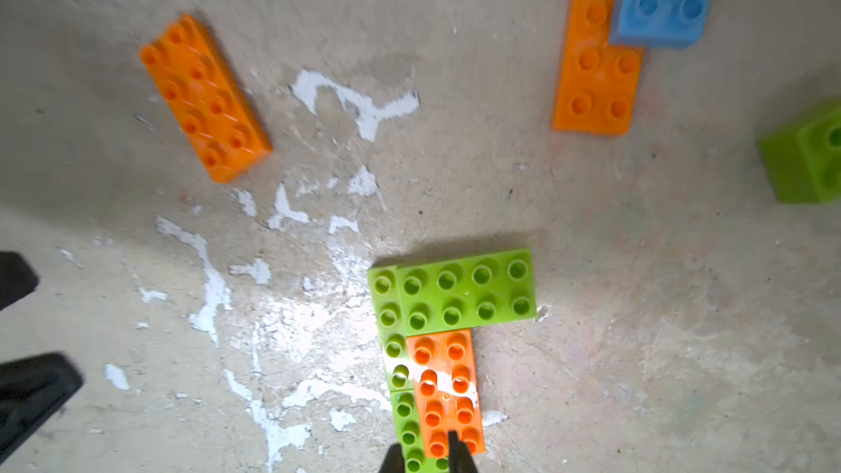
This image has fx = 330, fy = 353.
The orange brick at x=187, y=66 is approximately 1.3 inches in width.
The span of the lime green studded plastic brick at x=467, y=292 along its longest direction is 3.1 inches.
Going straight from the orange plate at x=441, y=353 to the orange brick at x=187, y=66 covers 6.8 inches.
